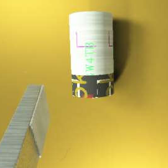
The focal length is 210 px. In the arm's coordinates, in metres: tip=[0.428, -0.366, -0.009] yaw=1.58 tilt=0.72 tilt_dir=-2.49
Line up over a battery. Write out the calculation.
Battery: at (91, 54)
Spot straight below the gripper: (150, 84)
Gap right in the image ≈ -0.035 m
Gap up in the image ≈ 0.021 m
Image right, in the arm's axes = (cos(yaw), sin(yaw)) = (cos(1.58), sin(1.58)) = (-0.009, 1.000)
Image up, in the arm's axes = (-sin(yaw), cos(yaw)) = (-1.000, -0.009)
Move = gap right × image right + gap up × image up = -0.035 × (-0.009, 1.000) + 0.021 × (-1.000, -0.009) = (-0.021, -0.035) m
New position = tip + move = (0.428, -0.366) + (-0.021, -0.035) = (0.407, -0.401) m
Distance to move = √((-0.021)² + (-0.035)²) = 0.041 m
Lined up already (within 0.02 m)? 0.041 ≥ 0.02, so no
